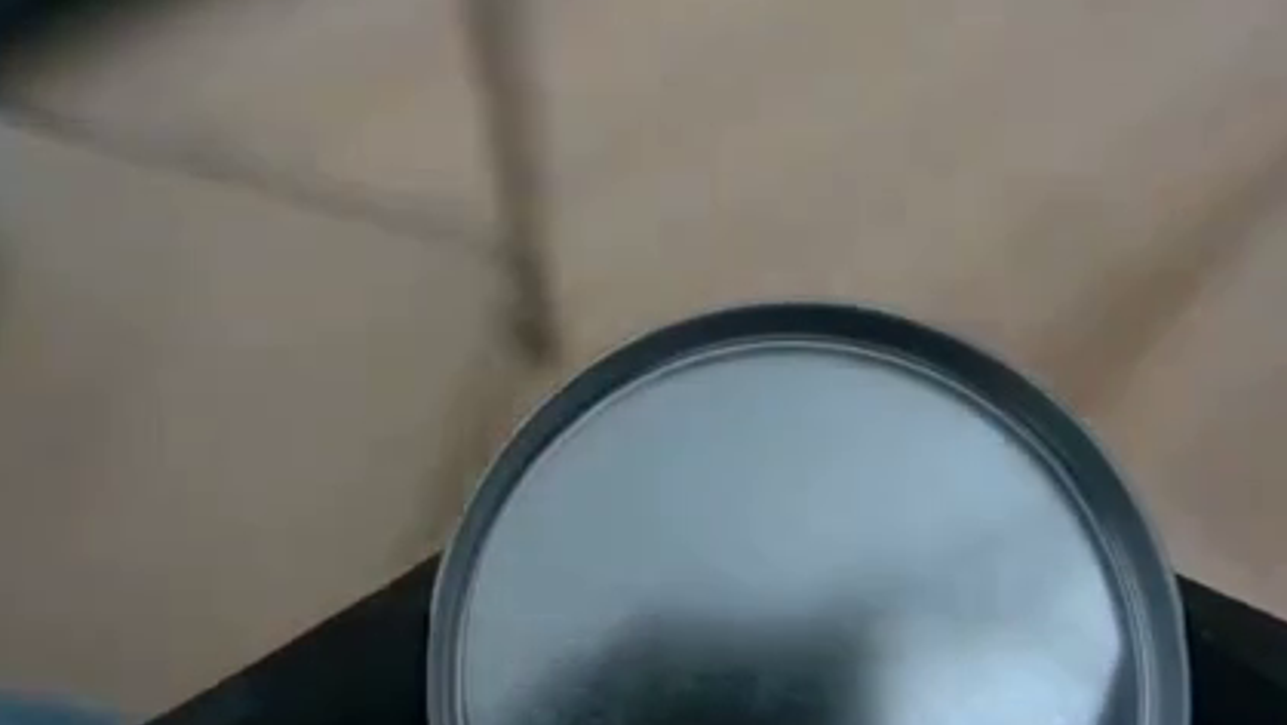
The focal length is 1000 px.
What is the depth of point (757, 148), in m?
0.283
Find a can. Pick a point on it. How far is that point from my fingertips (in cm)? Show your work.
Where the fingertips would meet: at (808, 614), depth ≈ 11.0 cm
Can: at (809, 646), depth ≈ 9.1 cm
Forward = object depth − fingertip depth = 9.1 − 11.0 = -1.9 cm
Right of the fingertips ≈ -0.2 cm
Down from the fingertips ≈ 0.0 cm
Straight-line distance = √(forward² + right² + down²) = √((-1.9)² + (-0.2)² + 0.0²) = 1.9 cm
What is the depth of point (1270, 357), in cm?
27.6
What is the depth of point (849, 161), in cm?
28.5
